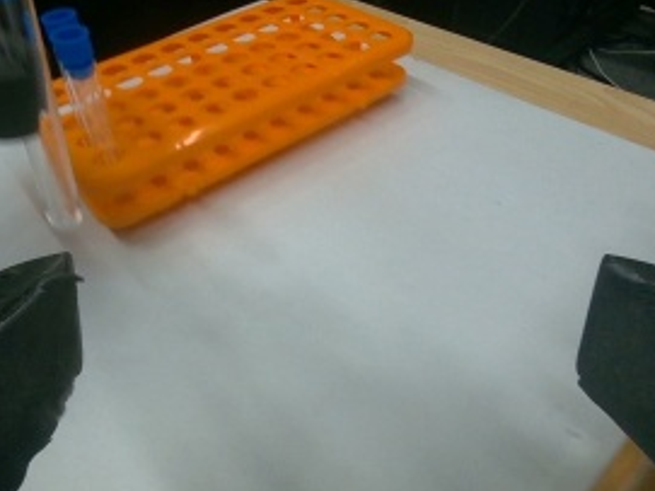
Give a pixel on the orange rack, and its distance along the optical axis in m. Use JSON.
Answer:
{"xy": [247, 90], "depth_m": 0.315}

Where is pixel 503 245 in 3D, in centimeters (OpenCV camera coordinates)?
(9.2, 0.0, 28.8)

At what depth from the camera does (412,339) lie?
0.804 ft

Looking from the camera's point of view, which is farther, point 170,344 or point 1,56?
point 170,344

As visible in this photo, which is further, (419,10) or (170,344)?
(419,10)

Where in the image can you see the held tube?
[56,182]

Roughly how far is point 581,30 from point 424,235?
5.410ft

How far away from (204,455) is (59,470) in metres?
0.06

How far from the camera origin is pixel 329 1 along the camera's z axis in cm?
40.7

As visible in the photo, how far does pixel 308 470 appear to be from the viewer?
7.97 inches

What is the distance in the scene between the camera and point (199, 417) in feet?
0.71

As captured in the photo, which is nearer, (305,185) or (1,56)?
(1,56)

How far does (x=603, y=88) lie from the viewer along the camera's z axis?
43.8 cm

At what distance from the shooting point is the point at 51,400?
2.89 inches

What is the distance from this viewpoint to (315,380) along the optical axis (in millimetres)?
230

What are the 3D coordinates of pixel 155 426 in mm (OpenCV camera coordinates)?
(-72, 76, 214)

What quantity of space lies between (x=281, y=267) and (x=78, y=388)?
11.4 cm

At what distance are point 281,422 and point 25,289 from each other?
0.16 meters

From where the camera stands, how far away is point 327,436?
212 millimetres
